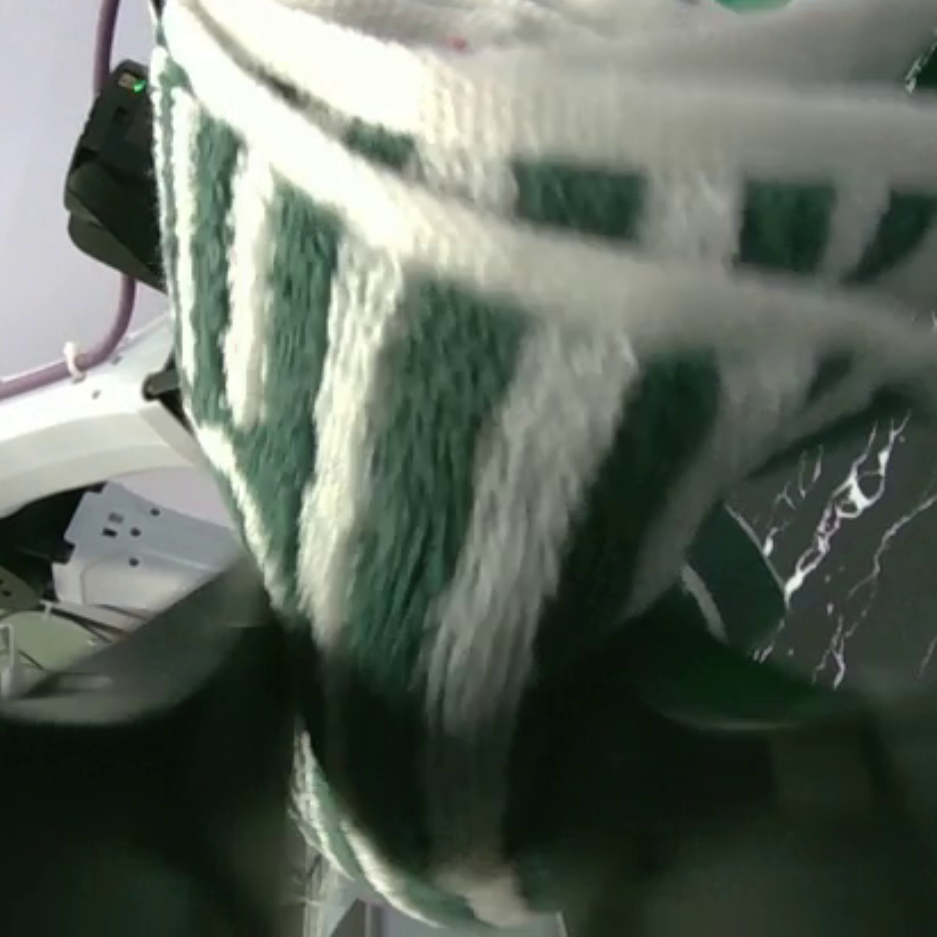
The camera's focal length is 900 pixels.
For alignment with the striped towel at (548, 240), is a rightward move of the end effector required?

yep

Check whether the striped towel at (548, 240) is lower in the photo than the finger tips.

nope

